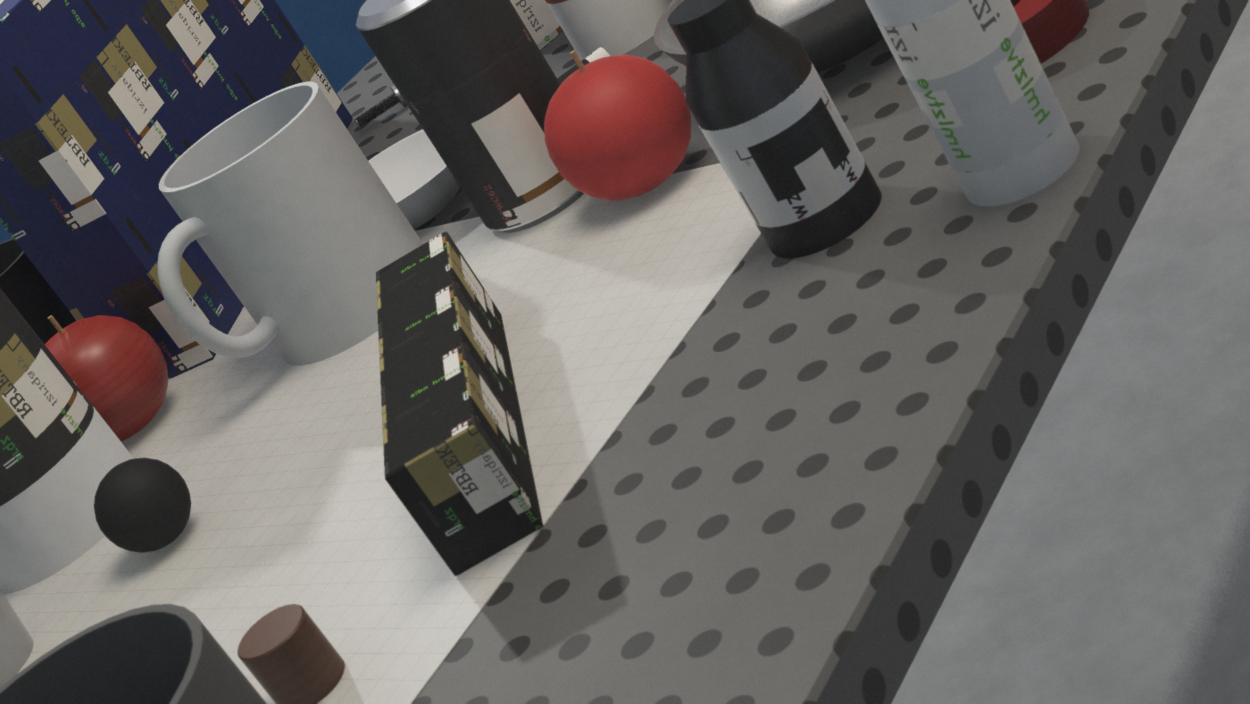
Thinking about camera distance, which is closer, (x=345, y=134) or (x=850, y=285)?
(x=850, y=285)

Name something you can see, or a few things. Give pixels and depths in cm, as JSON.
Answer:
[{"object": "ball", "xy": [142, 505], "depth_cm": 79.6}, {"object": "cylinder", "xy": [291, 657], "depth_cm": 63.6}]

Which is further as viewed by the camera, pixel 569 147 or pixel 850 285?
pixel 569 147

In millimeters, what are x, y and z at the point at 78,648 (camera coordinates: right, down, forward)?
(-150, 81, 530)

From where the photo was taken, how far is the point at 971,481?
1.911 ft

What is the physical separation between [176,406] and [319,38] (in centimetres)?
281.7

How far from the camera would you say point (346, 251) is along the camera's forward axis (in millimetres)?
886

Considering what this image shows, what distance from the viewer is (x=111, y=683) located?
536mm

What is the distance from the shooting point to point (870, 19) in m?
0.835

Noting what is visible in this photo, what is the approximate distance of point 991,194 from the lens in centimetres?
68.3

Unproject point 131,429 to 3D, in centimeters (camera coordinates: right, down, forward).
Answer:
(-24.0, 3.8, 94.0)

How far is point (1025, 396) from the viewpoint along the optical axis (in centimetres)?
61.2

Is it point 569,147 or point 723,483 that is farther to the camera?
point 569,147

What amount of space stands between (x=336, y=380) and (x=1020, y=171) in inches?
13.59

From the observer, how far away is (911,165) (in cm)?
74.9

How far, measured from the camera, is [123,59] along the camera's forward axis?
1.017 metres

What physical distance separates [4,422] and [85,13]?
0.263 metres

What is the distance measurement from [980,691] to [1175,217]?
25.11 inches
